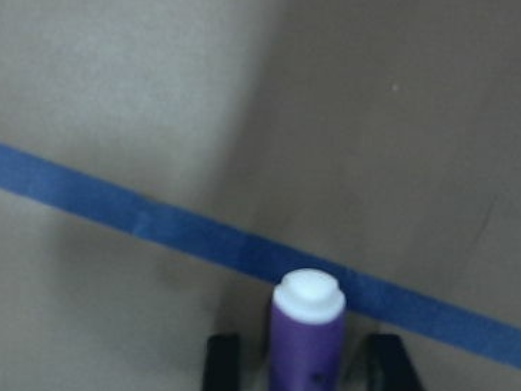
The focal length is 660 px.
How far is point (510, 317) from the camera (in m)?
0.154
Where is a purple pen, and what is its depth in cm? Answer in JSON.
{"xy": [310, 303], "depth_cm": 14.1}
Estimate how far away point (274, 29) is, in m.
0.133
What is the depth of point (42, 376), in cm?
15.6
